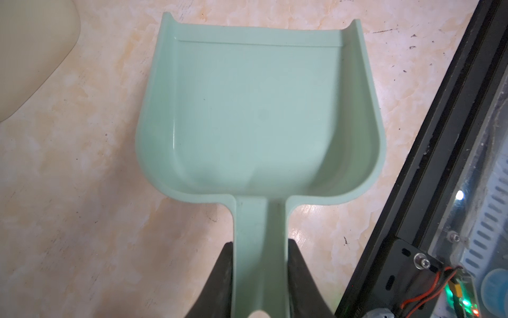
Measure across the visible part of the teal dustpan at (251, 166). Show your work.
True size ≈ 12.5 cm
Endpoints: (139, 163), (380, 171)
Size in the image = √((380 - 139)² + (171 - 163)²) = 241 px
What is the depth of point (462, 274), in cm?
18.7
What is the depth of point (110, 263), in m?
0.192
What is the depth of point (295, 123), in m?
0.128
